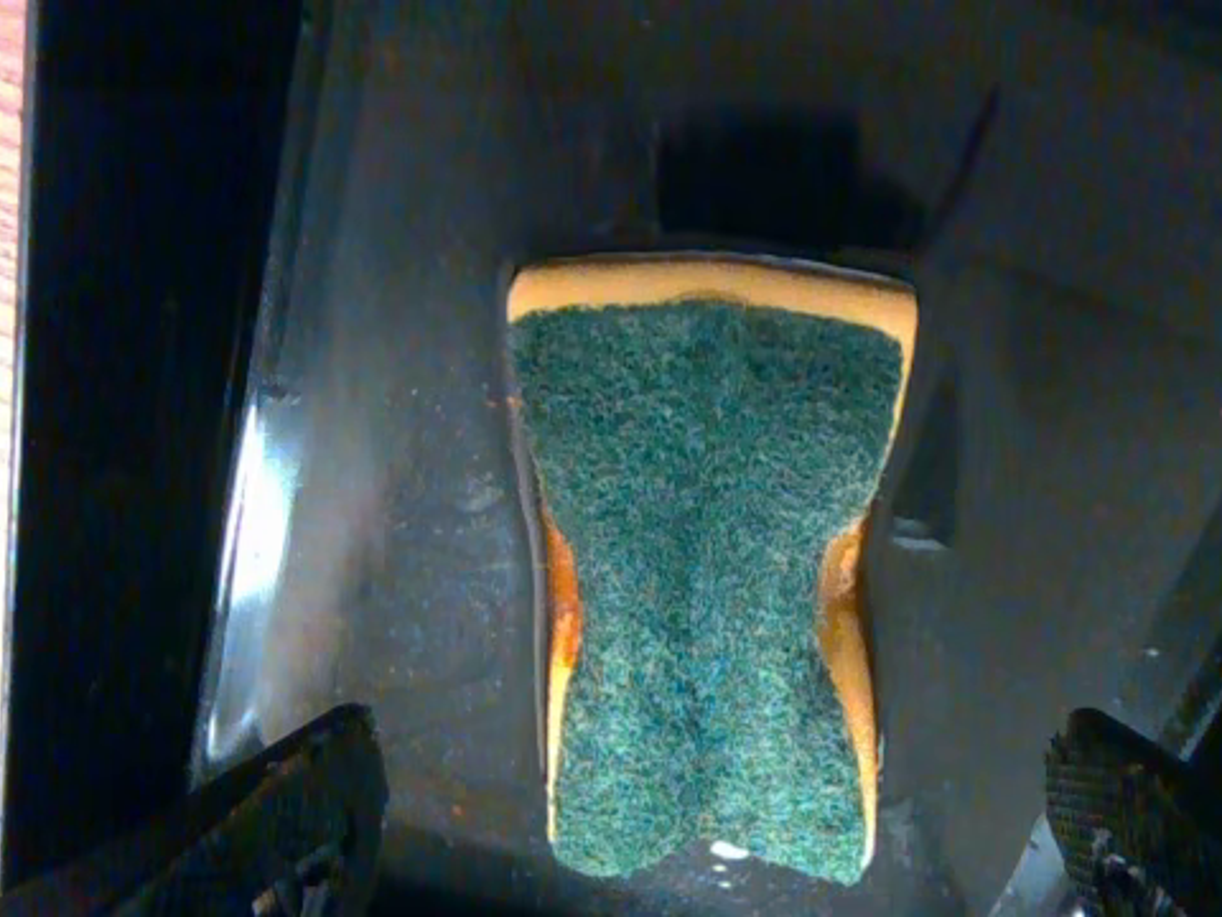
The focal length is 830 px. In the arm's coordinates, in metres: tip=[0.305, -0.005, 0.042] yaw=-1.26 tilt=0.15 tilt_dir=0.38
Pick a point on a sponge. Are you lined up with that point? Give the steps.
Sponge: at (714, 368)
Spot straight below the gripper: (727, 646)
Error right in the image ≈ -0.003 m
Error up in the image ≈ 0.041 m
Image right, in the arm's axes = (cos(yaw), sin(yaw)) = (cos(-1.26), sin(-1.26)) = (0.306, -0.952)
Image up, in the arm's axes = (-sin(yaw), cos(yaw)) = (0.952, 0.306)
Move = error right * image right + error up * image up = -0.003 * (0.306, -0.952) + 0.041 * (0.952, 0.306) = (0.038, 0.015) m
Target = tip + move = (0.305, -0.005) + (0.038, 0.015) = (0.343, 0.010) m
Distance to move = sqrt(0.038^2 + 0.015^2) = 0.041 m
Lined up (within 0.02 m)? 0.041 >= 0.02, so no
